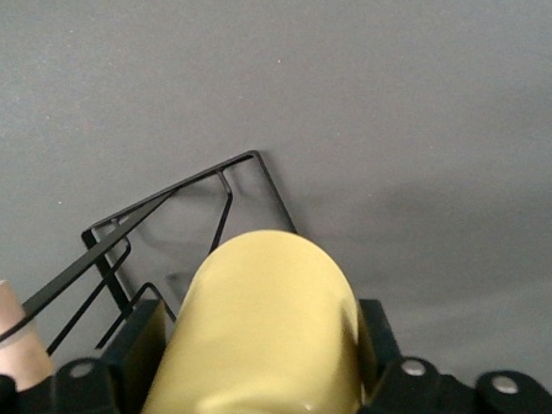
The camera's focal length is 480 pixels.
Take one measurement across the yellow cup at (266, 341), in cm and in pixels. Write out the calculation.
Physical size ≈ 5.5 cm
Edge pixels: (169, 341), (356, 341)
Size in the image = 356 - 169 = 187 px
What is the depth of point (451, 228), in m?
0.308
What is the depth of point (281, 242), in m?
0.175
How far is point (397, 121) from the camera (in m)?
0.299
